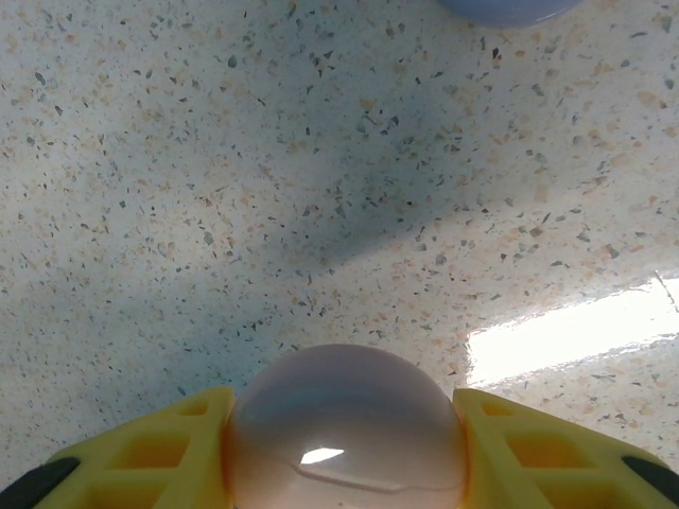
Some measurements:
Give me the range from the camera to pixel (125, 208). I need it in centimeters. ~16.3 centimeters.
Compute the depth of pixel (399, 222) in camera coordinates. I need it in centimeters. ~13.2 centimeters.
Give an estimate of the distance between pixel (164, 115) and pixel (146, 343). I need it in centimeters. ~10.5 centimeters.
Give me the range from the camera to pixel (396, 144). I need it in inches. ~4.9 inches.
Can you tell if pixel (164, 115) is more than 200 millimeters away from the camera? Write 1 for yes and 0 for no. 0
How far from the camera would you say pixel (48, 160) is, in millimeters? ~166 millimeters.
